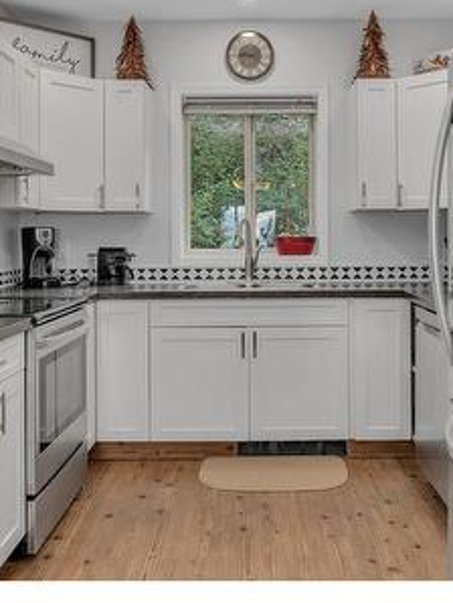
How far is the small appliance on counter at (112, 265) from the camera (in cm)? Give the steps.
Endpoints: (114, 246), (114, 284)
Actual span ≈ 23.0 cm
Span in the image = 284 − 246 = 38 px
Focal length ≈ 630 px
Depth = focal length × actual span ÷ span in the image = 630 × 23.0 ÷ 38 = 381.3 cm
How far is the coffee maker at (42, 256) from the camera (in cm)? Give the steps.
Endpoints: (38, 226), (40, 287)
Actual span ≈ 36.0 cm
Span in the image = √((40 − 38)² + (287 − 226)²) = 61 px
Depth = focal length × actual span ÷ span in the image = 630 × 36.0 ÷ 61 = 371.8 cm
